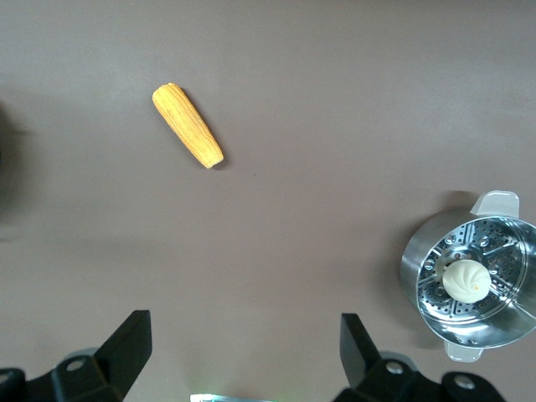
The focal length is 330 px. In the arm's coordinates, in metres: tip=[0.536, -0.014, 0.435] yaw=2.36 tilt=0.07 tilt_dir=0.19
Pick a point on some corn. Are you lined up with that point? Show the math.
Corn: at (176, 108)
Spot straight below the gripper: (270, 194)
Error right in the picture ≈ -0.151 m
Error up in the picture ≈ 0.149 m
Picture right, in the arm's axes = (cos(yaw), sin(yaw)) = (cos(2.36), sin(2.36)) = (-0.710, 0.704)
Picture up, in the arm's axes = (-sin(yaw), cos(yaw)) = (-0.704, -0.710)
Move = error right × picture right + error up × picture up = -0.151 × (-0.710, 0.704) + 0.149 × (-0.704, -0.710) = (0.002, -0.212) m
New position = tip + move = (0.536, -0.014) + (0.002, -0.212) = (0.538, -0.226) m
Distance to move = √(0.002² + (-0.212)²) = 0.212 m
Lined up (within 0.02 m)? 0.212 ≥ 0.02, so no
